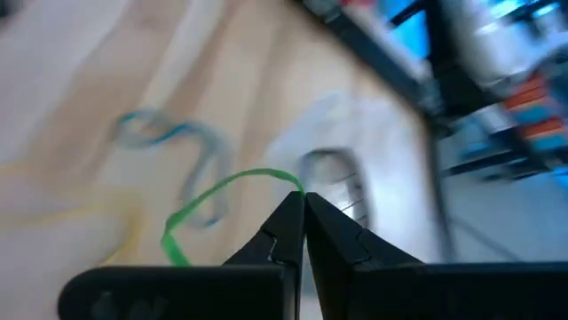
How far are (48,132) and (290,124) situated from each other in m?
0.21

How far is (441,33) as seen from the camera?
103.2 cm

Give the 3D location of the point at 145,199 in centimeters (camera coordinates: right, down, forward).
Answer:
(-9.6, 2.9, 20.3)

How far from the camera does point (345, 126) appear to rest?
0.39 m

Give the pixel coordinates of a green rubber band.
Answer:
(210, 190)

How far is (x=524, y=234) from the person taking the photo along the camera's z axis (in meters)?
3.31

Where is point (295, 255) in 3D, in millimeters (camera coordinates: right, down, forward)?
(3, 21, 62)

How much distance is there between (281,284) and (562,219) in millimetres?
6223

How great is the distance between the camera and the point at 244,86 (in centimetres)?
29.7

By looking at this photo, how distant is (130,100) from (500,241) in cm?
358.8

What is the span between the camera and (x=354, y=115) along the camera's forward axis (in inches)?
16.22

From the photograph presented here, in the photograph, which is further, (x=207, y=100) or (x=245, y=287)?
(x=207, y=100)

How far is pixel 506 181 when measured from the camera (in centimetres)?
354.0

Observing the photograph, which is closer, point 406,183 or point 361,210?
point 361,210

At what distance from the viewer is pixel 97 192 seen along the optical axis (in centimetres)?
18.6

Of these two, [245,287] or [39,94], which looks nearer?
[245,287]

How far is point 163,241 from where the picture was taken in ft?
0.66

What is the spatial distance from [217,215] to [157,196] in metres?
0.05
